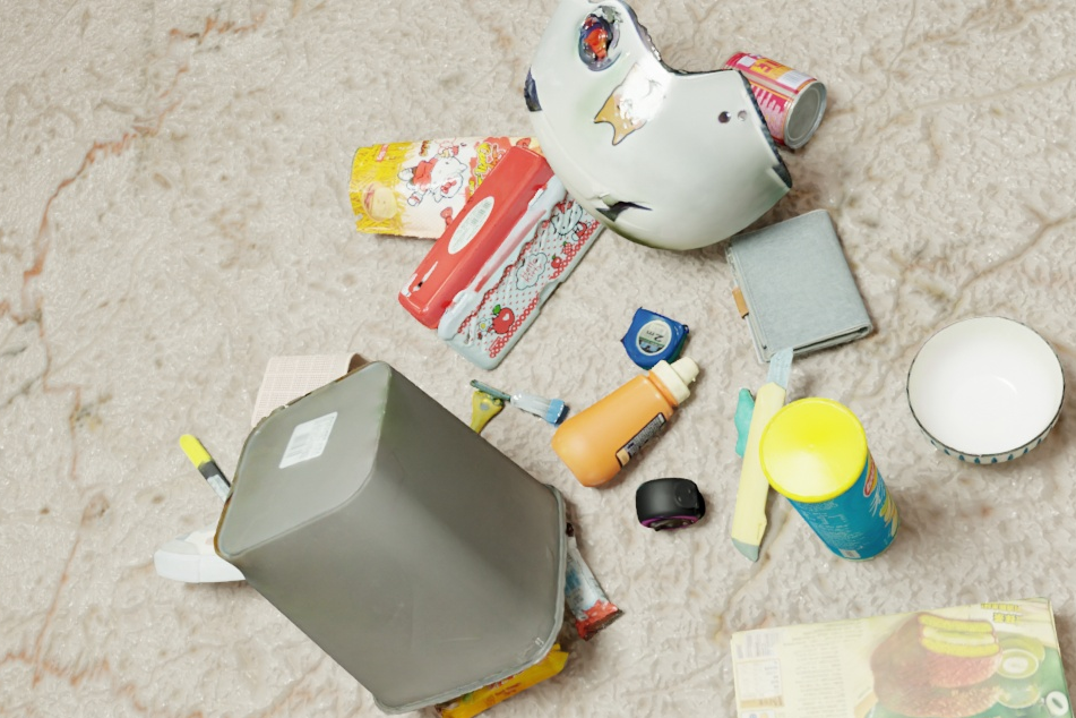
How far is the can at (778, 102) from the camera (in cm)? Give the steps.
Opposite edges: (738, 52), (803, 146)
Physical size ≈ 10.8 cm
Apparent size = √((803 − 738)² + (146 − 52)²) = 114 px
Focal length ≈ 1040 px
Distance = focal length × physical size / apparent size = 1040 × 10.8 / 114 = 98.5 cm
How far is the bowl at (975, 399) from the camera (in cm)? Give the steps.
Opposite edges: (906, 390), (1064, 390)
Physical size ≈ 12.6 cm
Apparent size = 1064 − 906 = 158 px
Distance = focal length × physical size / apparent size = 1040 × 12.6 / 158 = 82.9 cm
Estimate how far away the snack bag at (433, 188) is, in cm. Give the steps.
Opposite edges: (353, 161), (540, 152)
Physical size ≈ 19.6 cm
Apparent size = √((540 − 353)² + (161 − 152)²) = 187 px
Distance = focal length × physical size / apparent size = 1040 × 19.6 / 187 = 109.0 cm
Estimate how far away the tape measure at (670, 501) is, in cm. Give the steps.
Opposite edges: (635, 504), (705, 504)
Physical size ≈ 6.1 cm
Apparent size = 705 − 635 = 70 px
Distance = focal length × physical size / apparent size = 1040 × 6.1 / 70 = 90.6 cm
